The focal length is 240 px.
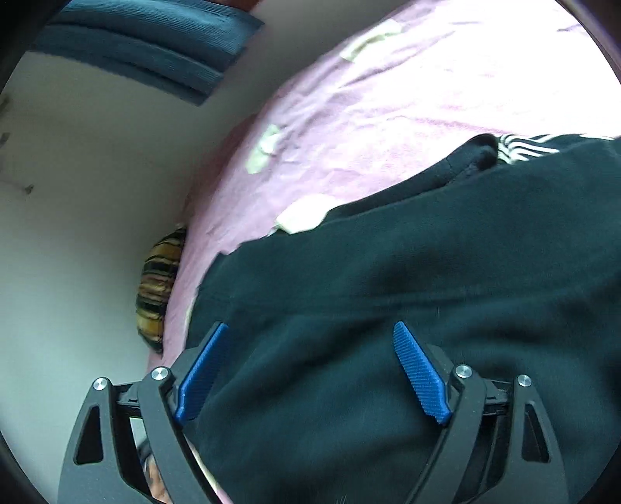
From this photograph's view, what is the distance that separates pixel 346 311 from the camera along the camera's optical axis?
0.137m

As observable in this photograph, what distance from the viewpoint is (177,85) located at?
0.350 meters

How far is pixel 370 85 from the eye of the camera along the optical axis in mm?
199

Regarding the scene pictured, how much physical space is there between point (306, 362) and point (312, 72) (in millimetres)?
423

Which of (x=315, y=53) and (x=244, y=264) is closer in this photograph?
(x=244, y=264)

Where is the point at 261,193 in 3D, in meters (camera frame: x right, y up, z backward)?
(-0.072, 0.091, -0.317)

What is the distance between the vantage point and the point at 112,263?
64.2 cm

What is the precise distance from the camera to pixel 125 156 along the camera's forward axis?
64.1cm

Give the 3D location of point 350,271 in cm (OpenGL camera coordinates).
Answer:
(2.2, -0.7, -14.4)

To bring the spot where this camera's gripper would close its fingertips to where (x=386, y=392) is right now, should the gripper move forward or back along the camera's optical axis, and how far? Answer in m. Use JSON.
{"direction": "back", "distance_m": 0.024}

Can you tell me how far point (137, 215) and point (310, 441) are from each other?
0.924 metres

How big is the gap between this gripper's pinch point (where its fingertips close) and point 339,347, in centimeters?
2.2

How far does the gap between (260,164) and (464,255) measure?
332mm

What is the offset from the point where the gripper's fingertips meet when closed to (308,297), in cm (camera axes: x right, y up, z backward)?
(-0.5, 1.1, -3.0)

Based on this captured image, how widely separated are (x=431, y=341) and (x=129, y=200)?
97.2 centimetres

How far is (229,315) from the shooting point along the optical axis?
0.212 meters

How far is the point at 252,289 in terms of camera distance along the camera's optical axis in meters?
0.200

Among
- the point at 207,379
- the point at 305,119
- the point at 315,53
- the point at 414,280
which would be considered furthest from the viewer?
the point at 315,53

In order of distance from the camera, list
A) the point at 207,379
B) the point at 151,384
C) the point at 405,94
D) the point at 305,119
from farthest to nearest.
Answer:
the point at 305,119 > the point at 405,94 > the point at 207,379 > the point at 151,384

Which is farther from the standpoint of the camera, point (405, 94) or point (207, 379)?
point (405, 94)

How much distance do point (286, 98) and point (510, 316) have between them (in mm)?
445

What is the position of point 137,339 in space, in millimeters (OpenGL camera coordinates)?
(-666, -304, -692)

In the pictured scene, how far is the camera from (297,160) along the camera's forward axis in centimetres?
26.6

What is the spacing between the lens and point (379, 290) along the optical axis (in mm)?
128

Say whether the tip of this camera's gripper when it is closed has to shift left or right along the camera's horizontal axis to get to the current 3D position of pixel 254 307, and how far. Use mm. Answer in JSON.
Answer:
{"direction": "left", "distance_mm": 50}

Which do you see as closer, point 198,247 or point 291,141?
point 291,141

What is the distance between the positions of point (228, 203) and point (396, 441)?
16.95 inches
